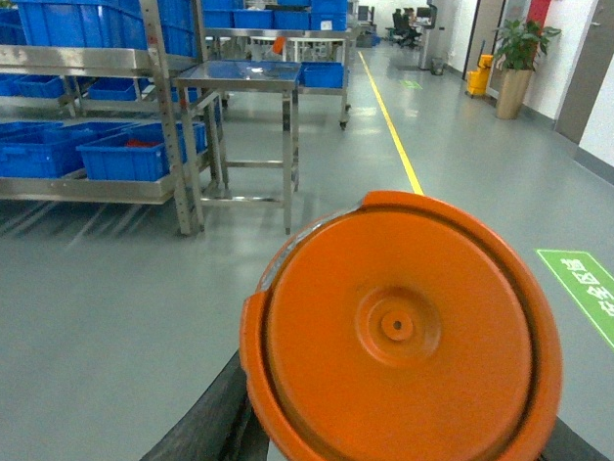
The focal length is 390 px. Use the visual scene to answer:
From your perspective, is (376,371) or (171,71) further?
(171,71)

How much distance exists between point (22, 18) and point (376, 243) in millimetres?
1932

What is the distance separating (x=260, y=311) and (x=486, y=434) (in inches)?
1.67

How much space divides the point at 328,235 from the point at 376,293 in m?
0.013

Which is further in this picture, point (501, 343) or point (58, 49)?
point (58, 49)

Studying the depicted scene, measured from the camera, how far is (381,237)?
6.8 centimetres

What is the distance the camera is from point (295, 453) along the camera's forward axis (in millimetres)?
64

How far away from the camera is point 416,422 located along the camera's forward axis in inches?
2.55

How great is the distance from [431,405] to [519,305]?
22 mm

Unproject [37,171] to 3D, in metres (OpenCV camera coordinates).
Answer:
(-1.250, -0.272, 1.847)

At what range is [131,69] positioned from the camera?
5.092ft

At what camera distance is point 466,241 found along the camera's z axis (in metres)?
0.066

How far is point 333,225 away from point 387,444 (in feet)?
0.123

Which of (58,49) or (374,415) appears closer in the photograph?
(374,415)

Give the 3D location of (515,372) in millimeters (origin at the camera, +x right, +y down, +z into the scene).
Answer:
(35, 24, 64)

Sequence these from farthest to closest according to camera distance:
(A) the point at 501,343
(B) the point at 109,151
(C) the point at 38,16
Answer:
(B) the point at 109,151 → (C) the point at 38,16 → (A) the point at 501,343

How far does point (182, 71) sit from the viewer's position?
194.0 centimetres

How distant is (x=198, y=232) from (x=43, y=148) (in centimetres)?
79.4

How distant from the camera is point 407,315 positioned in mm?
67

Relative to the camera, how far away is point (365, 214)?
68 mm

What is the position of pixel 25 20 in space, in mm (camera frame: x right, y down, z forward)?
(-1035, -776, 1487)

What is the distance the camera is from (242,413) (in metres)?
0.069

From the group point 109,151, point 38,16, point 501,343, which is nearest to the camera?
point 501,343
